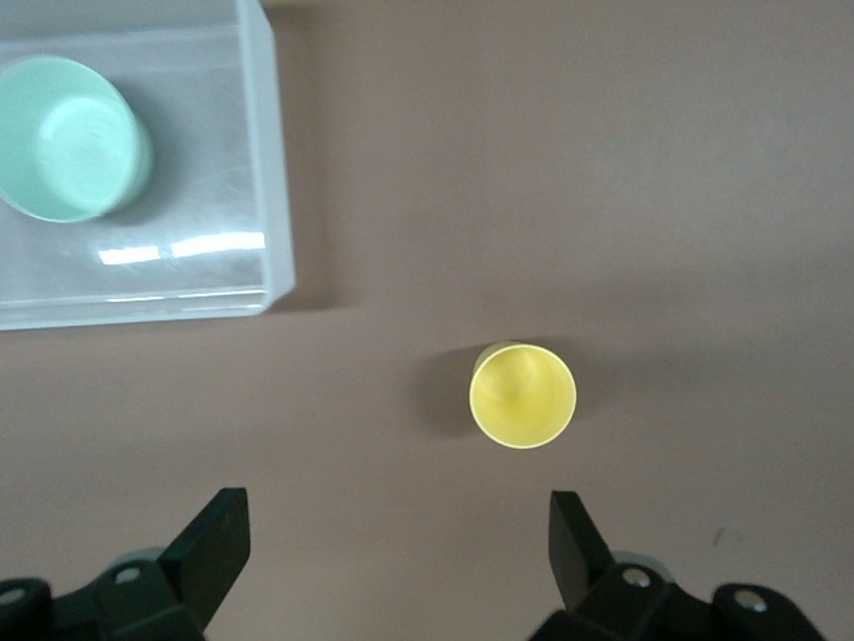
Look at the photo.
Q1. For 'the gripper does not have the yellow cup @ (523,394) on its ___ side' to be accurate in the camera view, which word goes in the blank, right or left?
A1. left

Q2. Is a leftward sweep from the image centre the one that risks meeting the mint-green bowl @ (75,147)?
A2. yes

